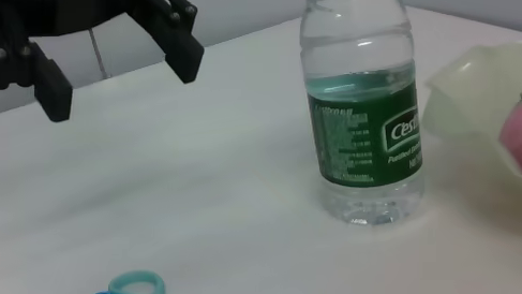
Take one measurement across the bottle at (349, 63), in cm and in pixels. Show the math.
True size ~ 5.8 cm
Opposite edges: (302, 67), (413, 58)
Size in pixels = sqrt((413 - 302)**2 + (67 - 58)**2) = 111 px
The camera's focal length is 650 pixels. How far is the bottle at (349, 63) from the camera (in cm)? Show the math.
Depth = focal length * true size / size in pixels = 650 * 5.8 / 111 = 34.0 cm
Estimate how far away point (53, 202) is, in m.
0.508
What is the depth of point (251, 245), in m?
0.393
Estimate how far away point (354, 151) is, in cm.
35.9
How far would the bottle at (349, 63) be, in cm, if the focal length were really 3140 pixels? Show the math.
Depth = focal length * true size / size in pixels = 3140 * 5.8 / 111 = 164.1 cm
